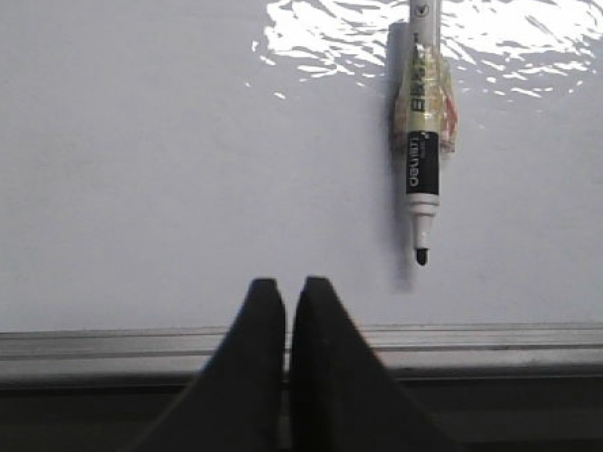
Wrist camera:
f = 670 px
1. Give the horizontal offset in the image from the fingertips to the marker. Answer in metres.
0.063 to the right
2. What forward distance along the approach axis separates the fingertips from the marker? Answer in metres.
0.194
